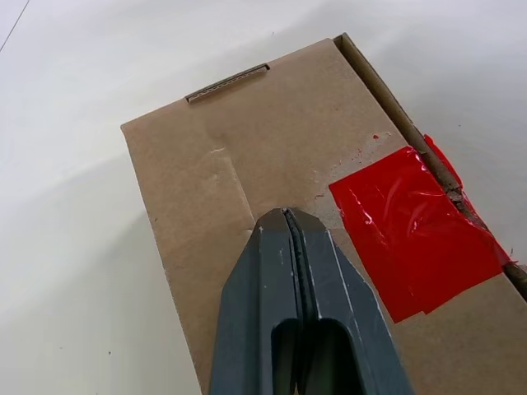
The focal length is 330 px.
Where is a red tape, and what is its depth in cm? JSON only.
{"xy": [416, 231], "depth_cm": 9.3}
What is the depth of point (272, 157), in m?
0.108
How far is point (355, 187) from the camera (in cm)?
10.2
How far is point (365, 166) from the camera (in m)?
0.104
